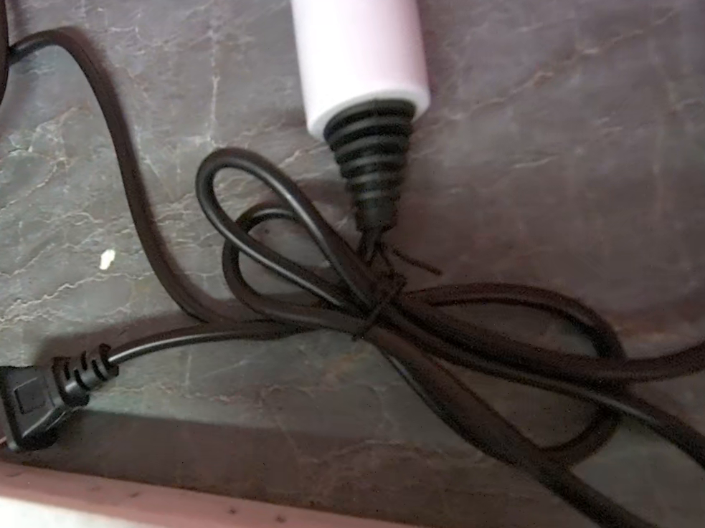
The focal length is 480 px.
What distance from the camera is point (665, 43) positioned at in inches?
6.25

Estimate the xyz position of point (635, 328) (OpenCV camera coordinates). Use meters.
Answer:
(0.068, 0.016, 0.142)

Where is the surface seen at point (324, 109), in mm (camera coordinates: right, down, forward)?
(-9, -37, 133)

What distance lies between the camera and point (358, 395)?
0.142 meters

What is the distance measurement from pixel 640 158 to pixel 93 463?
0.588 feet

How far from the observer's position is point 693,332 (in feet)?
0.464

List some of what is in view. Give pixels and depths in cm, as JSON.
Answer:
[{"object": "power strip", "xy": [74, 501], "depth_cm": 11.2}, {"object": "loose plug", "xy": [31, 405], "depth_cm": 13.1}]

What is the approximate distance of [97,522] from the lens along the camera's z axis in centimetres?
10.9

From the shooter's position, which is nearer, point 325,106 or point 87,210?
point 325,106

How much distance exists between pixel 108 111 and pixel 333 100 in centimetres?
8.9

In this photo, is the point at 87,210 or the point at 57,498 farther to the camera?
the point at 87,210

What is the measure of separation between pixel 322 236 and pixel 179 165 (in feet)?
0.221

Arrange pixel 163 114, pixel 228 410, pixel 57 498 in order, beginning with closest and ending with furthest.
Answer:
pixel 57 498, pixel 228 410, pixel 163 114

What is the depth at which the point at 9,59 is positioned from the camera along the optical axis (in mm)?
172

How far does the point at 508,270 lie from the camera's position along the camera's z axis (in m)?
0.147

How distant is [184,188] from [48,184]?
0.188ft

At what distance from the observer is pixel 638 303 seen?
0.144 m

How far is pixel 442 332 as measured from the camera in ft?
0.424
